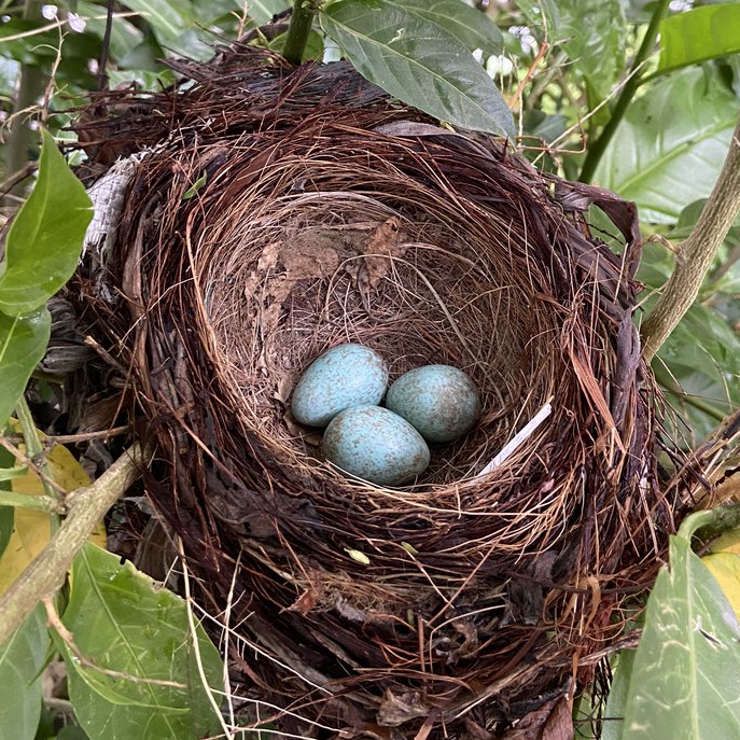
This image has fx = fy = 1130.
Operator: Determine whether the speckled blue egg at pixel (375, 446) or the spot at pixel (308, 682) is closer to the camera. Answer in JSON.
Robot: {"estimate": "spot at pixel (308, 682)"}
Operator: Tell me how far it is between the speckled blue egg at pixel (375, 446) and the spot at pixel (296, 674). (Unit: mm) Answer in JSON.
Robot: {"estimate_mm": 113}
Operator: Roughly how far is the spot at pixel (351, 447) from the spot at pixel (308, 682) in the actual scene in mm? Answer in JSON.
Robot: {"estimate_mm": 113}
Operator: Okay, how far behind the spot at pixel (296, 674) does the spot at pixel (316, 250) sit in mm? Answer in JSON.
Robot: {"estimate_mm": 138}
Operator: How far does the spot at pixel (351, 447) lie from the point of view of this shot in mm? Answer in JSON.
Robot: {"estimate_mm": 335}
